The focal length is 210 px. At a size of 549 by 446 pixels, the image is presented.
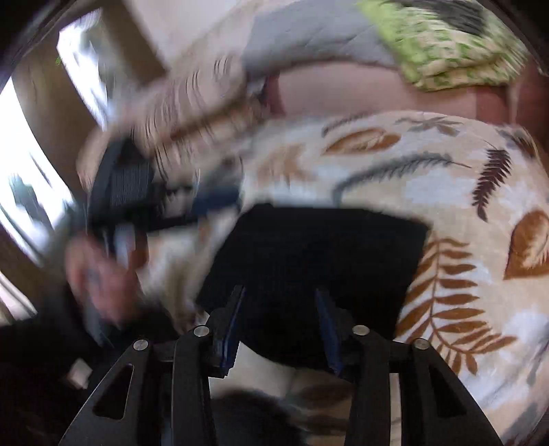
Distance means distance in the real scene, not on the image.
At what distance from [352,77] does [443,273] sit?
1.874 feet

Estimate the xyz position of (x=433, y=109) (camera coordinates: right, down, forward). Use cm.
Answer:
(40.3, -32.8, 36.4)

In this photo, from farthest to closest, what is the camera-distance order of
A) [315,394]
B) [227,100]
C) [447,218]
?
[227,100] > [447,218] > [315,394]

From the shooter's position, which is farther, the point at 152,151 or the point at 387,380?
the point at 152,151

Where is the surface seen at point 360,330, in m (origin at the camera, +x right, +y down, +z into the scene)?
(0.034, 0.040, 0.078)

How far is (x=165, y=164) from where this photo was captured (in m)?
0.572

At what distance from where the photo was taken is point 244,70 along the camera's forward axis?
17.96 inches

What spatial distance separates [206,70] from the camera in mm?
460

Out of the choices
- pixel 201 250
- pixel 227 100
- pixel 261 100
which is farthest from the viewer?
pixel 261 100

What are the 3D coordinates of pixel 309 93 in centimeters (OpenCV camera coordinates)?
(9.8, -46.1, 56.9)

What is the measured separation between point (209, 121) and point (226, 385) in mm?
646

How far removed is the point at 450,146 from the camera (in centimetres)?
26.9

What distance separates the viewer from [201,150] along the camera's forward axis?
58.8 centimetres

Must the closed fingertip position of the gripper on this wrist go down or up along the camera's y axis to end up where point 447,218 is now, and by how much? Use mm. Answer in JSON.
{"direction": "up", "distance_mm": 56}

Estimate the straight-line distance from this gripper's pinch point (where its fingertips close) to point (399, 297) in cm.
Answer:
11.5

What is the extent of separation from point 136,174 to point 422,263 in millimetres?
267

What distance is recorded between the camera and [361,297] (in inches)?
6.76

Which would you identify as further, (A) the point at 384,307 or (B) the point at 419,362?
(A) the point at 384,307

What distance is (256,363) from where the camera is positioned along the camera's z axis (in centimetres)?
19.3

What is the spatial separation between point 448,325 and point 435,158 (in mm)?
266

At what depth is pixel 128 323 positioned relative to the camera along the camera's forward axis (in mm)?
153

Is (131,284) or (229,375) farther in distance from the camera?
(229,375)

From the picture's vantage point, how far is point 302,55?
476 mm

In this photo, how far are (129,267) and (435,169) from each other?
0.402 meters

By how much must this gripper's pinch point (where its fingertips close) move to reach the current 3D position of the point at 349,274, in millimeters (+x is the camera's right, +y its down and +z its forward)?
(65, 0, 58)

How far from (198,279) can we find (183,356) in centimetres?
24.2

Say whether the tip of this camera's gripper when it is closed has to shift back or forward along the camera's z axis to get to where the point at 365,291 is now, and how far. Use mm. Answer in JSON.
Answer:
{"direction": "forward", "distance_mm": 44}
